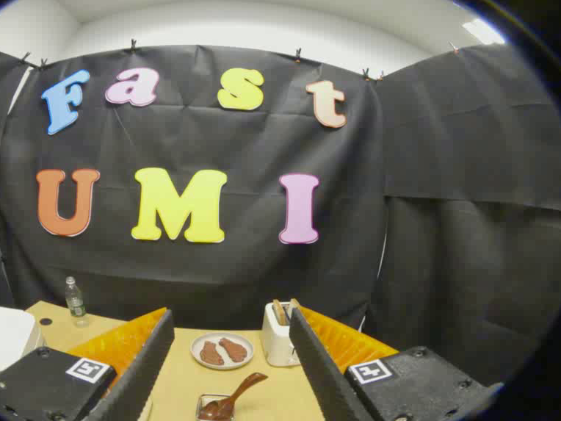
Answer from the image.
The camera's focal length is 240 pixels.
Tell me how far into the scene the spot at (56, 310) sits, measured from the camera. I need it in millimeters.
approximately 533 millimeters
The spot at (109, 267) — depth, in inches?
approximately 27.4 inches
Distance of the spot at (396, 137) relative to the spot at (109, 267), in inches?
approximately 55.7 inches
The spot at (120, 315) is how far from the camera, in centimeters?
approximately 69.5 centimeters
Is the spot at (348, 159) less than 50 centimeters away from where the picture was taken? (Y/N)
N
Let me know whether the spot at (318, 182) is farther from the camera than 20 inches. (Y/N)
Y
